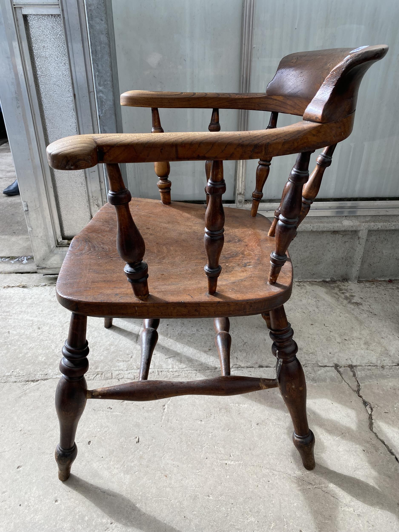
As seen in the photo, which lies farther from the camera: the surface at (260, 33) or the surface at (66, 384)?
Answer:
The surface at (260, 33).
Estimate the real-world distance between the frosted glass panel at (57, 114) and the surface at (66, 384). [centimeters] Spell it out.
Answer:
Ninety-two centimetres.
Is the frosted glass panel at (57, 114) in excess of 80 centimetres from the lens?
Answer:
Yes.
